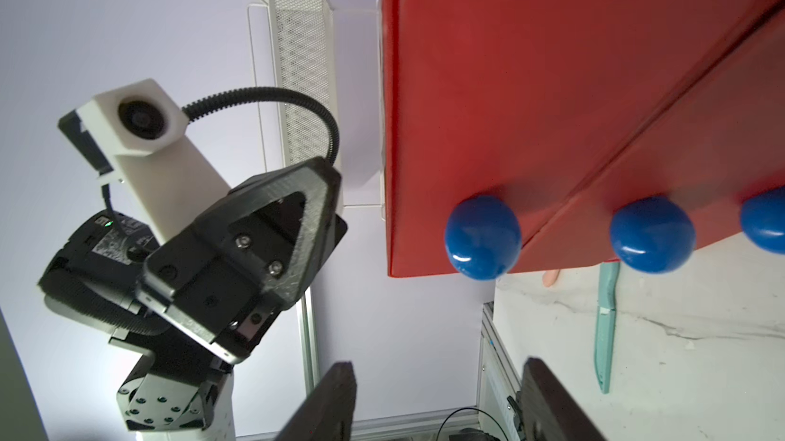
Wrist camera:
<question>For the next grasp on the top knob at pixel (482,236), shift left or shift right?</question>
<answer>My answer: right.</answer>
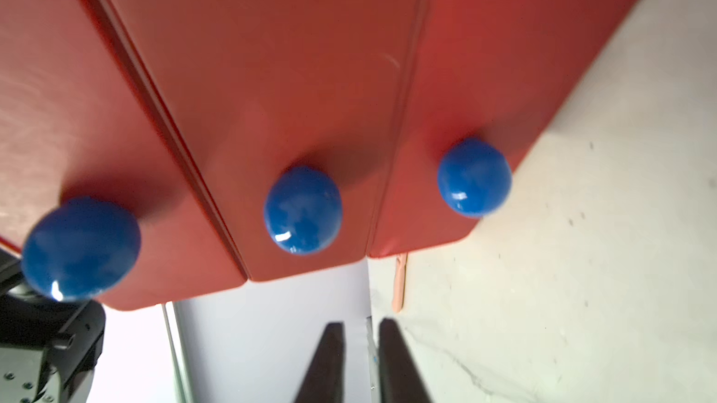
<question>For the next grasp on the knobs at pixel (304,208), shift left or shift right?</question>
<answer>My answer: left.</answer>
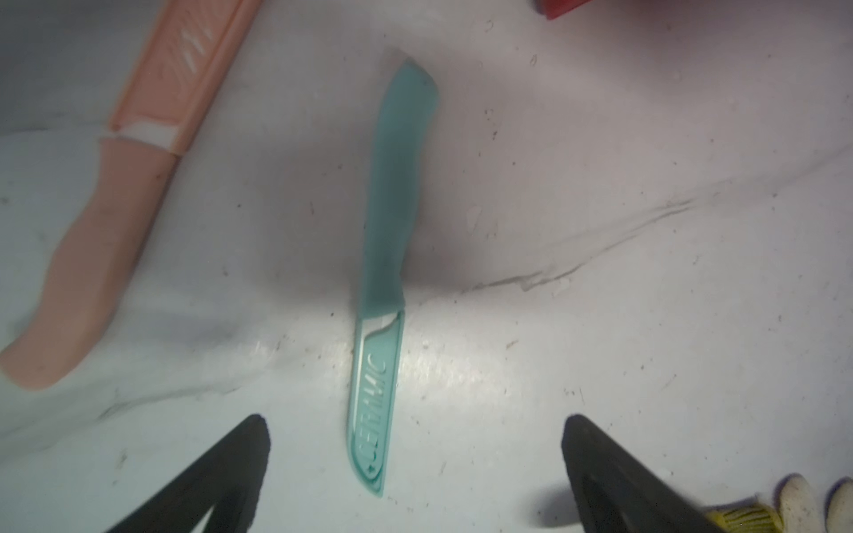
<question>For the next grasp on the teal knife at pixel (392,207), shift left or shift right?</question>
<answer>My answer: left.</answer>
